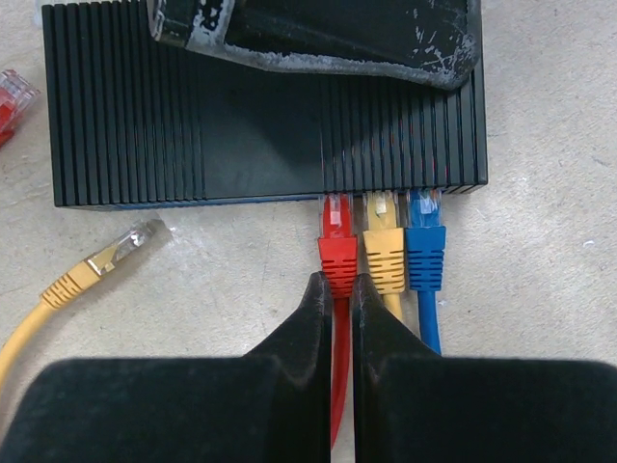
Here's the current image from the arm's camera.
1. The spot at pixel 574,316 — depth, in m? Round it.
0.14 meters.
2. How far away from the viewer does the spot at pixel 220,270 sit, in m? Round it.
0.16 meters.
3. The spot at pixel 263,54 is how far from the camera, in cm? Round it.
8 centimeters.
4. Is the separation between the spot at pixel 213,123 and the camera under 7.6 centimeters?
No.
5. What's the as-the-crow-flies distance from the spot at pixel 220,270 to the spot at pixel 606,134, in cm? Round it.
15 centimeters.
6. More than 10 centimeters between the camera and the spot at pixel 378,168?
Yes.
